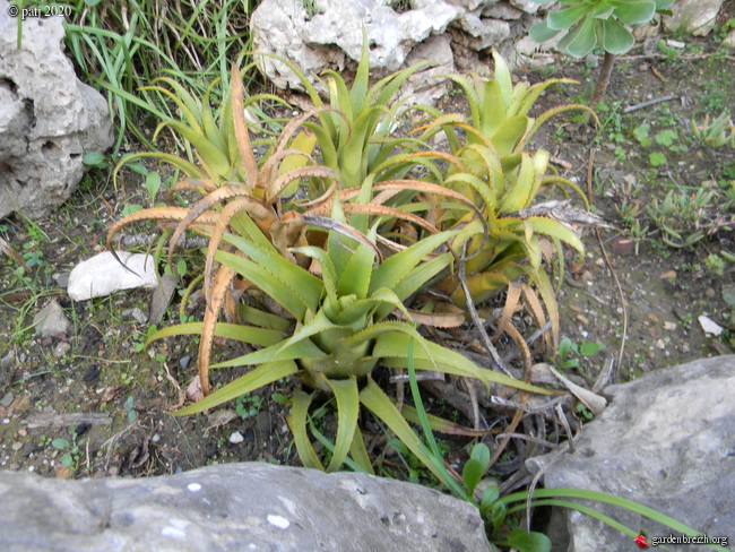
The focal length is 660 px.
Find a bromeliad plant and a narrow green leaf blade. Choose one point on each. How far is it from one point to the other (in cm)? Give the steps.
Bromeliad plant: at (336, 328), depth: about 57.8 cm
Narrow green leaf blade: at (242, 386), depth: about 60.8 cm
Difference across the image: about 10.4 cm
Depth difference = 60.8 - 57.8 = 3.0 cm
Straight-line distance = sqrt(difference across the image^2 + depth difference^2) = sqrt(10.4^2 + 3.0^2) = 10.8 cm
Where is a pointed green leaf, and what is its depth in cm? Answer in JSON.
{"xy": [441, 362], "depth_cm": 59.6}
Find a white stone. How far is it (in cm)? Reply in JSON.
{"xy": [111, 275], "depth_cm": 78.4}
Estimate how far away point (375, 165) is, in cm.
77.4
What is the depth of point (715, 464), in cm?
55.8
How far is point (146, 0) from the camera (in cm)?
95.4
